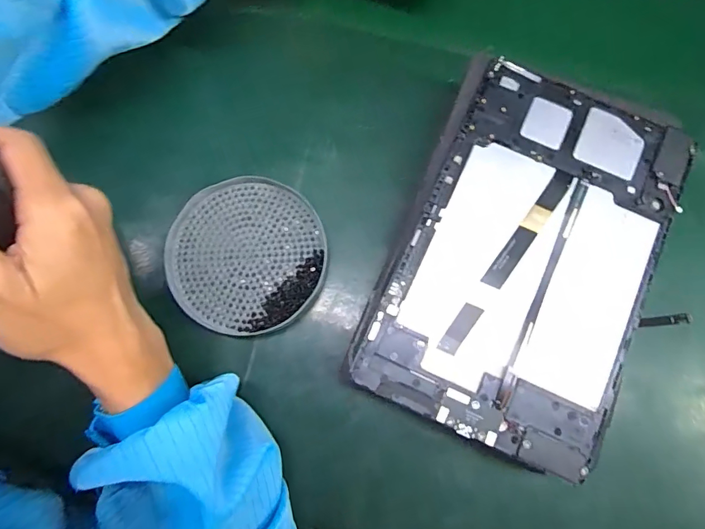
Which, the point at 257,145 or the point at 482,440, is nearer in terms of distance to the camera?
the point at 482,440

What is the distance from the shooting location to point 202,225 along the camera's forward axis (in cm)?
33.5

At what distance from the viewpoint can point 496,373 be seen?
271mm

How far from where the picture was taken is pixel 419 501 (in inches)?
12.03

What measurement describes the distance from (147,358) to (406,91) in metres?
0.273

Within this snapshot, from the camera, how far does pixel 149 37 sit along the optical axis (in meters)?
0.329

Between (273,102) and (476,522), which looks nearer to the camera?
(476,522)

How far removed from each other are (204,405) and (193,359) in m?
0.103

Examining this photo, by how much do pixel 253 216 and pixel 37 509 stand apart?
22.4cm

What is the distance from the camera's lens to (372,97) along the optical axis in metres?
0.358

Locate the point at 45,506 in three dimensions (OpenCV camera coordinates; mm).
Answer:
(-186, 147, 272)

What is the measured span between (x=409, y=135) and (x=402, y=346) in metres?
0.168

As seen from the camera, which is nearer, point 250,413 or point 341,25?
point 250,413

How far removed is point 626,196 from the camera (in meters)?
0.290

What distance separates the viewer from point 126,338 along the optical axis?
231 millimetres

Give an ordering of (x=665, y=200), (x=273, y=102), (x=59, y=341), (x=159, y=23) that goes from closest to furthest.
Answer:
(x=59, y=341)
(x=665, y=200)
(x=159, y=23)
(x=273, y=102)

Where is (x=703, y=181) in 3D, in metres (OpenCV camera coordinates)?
(0.277, -0.065, 0.342)

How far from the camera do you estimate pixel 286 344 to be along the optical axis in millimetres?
328

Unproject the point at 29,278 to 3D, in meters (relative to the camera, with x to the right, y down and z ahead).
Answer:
(-0.139, 0.006, 0.194)

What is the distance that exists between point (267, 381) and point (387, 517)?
12.6 cm

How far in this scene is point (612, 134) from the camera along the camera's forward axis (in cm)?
29.9

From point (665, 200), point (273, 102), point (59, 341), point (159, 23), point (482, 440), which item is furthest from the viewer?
point (273, 102)

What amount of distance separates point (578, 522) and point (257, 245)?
29.8cm
